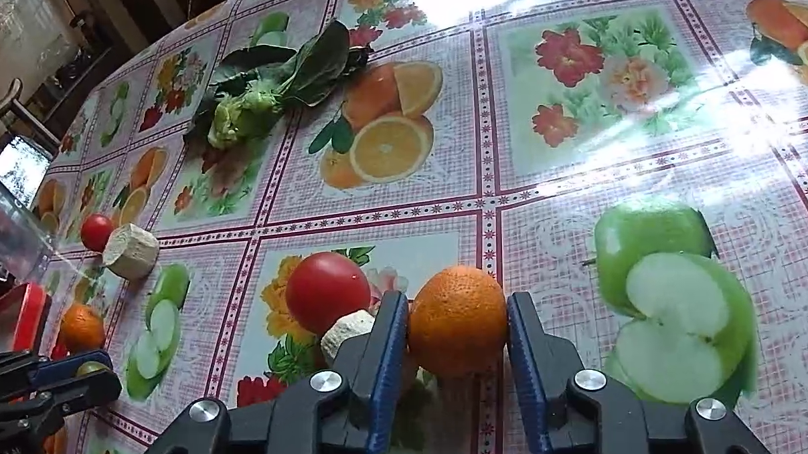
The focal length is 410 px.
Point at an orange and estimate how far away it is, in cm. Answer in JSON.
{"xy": [456, 335], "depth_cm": 11.0}
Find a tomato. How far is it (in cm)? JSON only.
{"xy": [326, 287], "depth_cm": 13.8}
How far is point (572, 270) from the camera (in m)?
0.14
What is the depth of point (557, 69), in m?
0.20
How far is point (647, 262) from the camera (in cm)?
12.5
